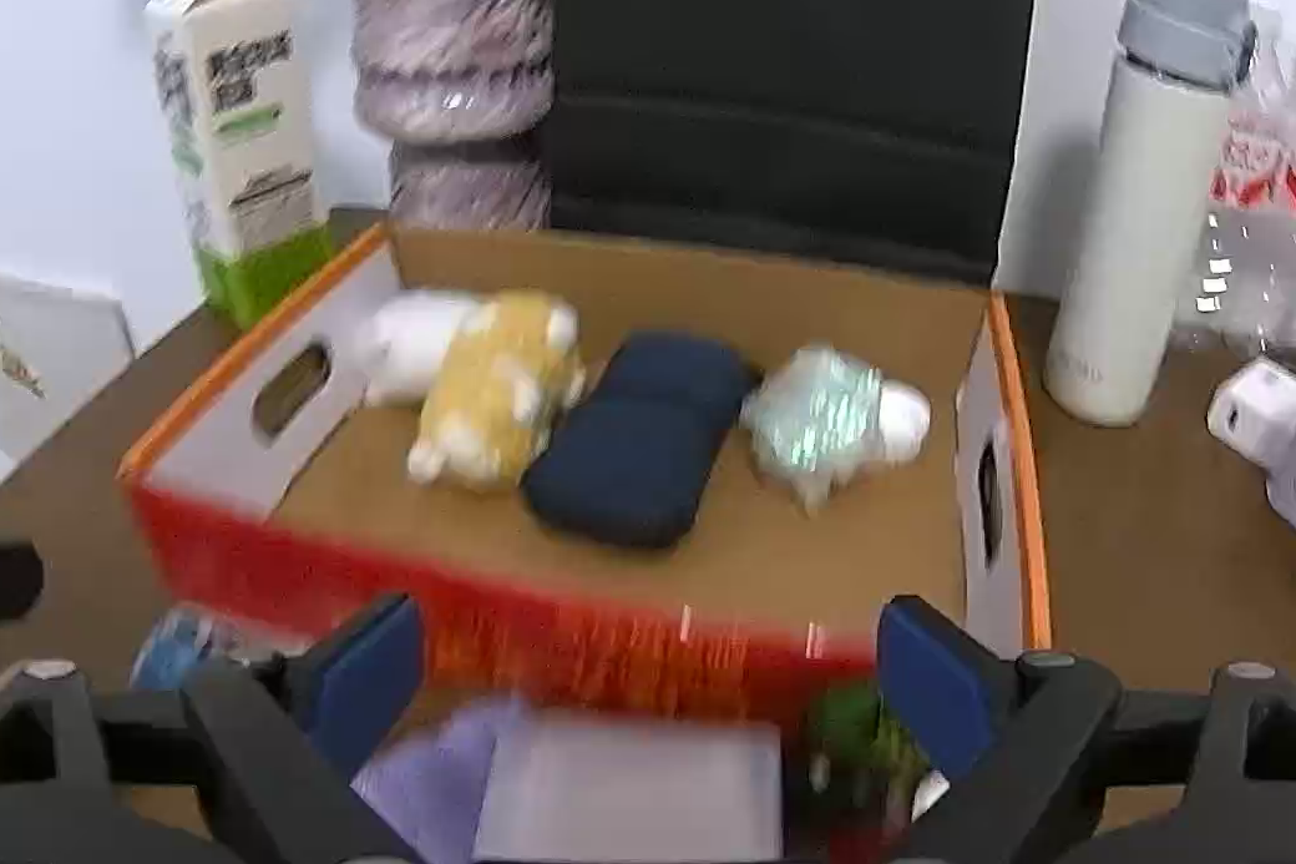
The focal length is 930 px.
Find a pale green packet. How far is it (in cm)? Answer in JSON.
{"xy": [825, 420], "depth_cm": 38.3}
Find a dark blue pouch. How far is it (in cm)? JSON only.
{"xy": [638, 445], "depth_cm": 39.1}
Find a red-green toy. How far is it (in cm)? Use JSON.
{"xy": [862, 751], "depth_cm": 26.9}
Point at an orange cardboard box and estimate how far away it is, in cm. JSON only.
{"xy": [526, 614], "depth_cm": 28.0}
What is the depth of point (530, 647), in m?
0.29
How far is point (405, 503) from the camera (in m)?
0.41
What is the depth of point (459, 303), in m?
0.45
